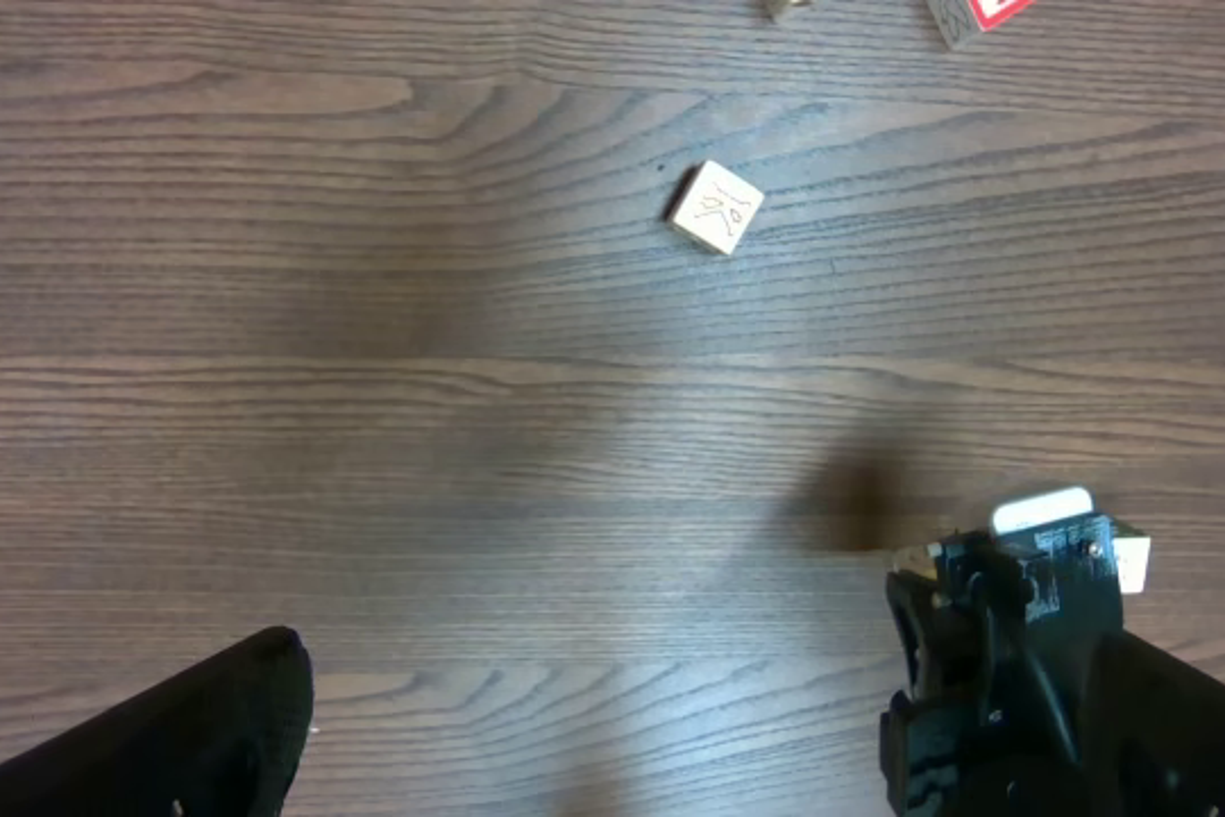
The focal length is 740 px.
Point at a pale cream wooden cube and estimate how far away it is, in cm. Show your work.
Position in the image: (720, 200)
Opposite edges: (698, 238), (735, 176)
Apparent size = √((735 - 698)² + (238 - 176)²) = 72 px
Actual size ≈ 3.1 cm
Distance = focal length · actual size / apparent size = 740 · 3.1 / 72 = 31.9 cm
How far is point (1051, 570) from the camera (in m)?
0.248
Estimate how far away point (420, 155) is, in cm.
32.4
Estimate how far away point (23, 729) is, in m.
0.355
